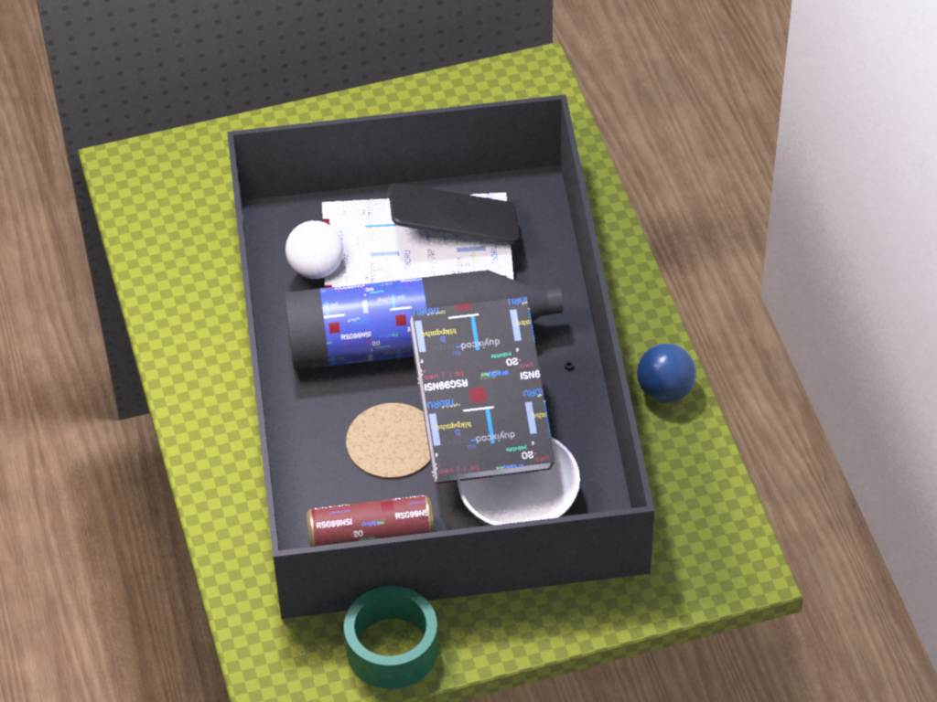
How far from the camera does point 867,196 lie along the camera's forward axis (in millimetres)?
3432

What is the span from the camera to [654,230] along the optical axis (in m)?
4.10

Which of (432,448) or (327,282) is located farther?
(327,282)

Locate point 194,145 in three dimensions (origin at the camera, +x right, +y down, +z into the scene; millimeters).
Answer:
(-334, -251, 3363)

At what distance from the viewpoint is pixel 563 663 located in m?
2.91

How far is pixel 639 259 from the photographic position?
10.634 feet

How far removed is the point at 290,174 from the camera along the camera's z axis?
10.754ft

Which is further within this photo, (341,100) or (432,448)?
(341,100)

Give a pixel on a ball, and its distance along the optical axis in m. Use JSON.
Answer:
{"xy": [666, 373], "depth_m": 3.062}

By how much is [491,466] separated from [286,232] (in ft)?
1.53

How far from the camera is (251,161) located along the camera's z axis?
3.25m

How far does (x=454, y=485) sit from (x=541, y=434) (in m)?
0.12

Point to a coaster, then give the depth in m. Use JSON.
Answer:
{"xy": [389, 441], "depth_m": 3.077}

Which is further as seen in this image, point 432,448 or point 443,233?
point 443,233

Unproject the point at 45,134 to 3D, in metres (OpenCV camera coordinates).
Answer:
(-0.651, -0.333, 4.239)

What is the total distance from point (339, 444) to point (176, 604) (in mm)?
719

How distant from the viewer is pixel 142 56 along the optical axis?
11.029 ft

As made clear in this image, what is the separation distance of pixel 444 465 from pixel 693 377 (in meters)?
0.31

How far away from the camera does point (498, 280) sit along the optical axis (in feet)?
10.20
